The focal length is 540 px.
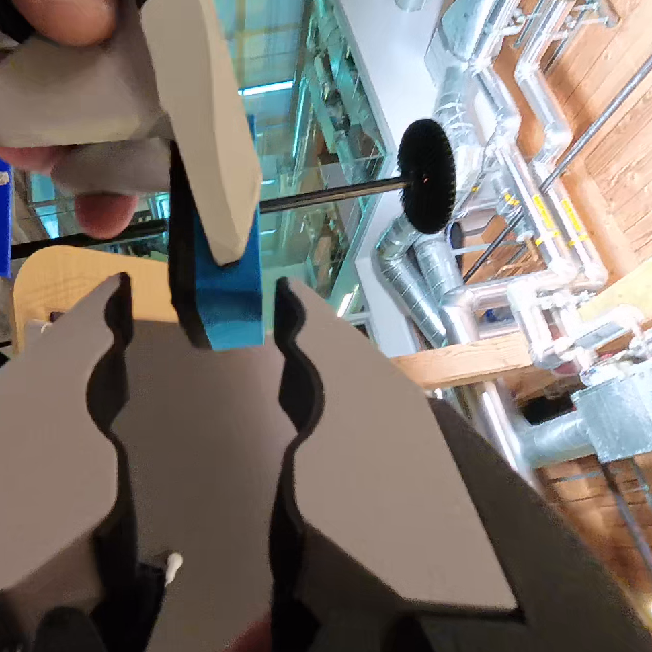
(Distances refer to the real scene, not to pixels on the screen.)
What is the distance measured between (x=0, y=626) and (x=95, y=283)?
0.367 meters

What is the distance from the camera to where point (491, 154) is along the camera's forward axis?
3416 mm

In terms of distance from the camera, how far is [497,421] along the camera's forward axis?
125.60 inches

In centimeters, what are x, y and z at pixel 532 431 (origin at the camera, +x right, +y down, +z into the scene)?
(101.2, 56.6, 322.3)

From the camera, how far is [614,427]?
2538 mm

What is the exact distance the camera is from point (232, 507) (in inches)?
17.15

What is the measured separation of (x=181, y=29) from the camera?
10.7cm

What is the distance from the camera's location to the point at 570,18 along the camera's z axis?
332.7cm

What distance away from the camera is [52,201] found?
3681 mm

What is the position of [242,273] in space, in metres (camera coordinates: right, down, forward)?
(-0.021, -0.012, 0.120)

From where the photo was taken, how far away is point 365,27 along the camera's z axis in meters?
3.907

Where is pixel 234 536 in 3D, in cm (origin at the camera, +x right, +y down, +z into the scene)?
(-8.0, 17.0, 42.8)

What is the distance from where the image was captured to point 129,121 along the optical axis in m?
0.111
